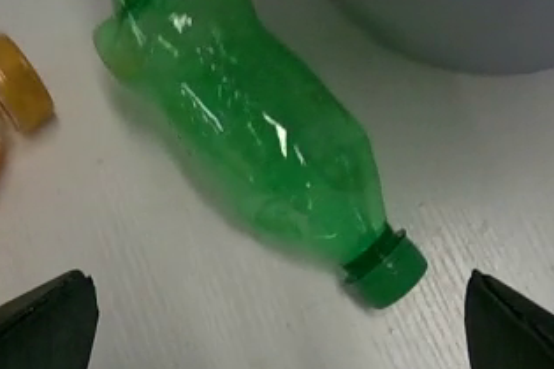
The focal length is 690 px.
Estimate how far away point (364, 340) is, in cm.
29.2
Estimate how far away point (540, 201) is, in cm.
29.8
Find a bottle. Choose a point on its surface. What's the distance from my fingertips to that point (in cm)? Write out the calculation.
Where the fingertips would meet: pixel (279, 289), depth ≈ 14.9 cm
Bottle: pixel (285, 159), depth ≈ 26.4 cm
Ahead = object depth - fingertip depth = 26.4 - 14.9 = 11.5 cm
Right of the fingertips ≈ -0.2 cm
Down from the fingertips ≈ -3.7 cm
Total distance = √(ahead² + right² + down²) = √(11.5² + (-0.2)² + (-3.7)²) = 12.1 cm
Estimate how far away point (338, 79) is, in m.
0.31
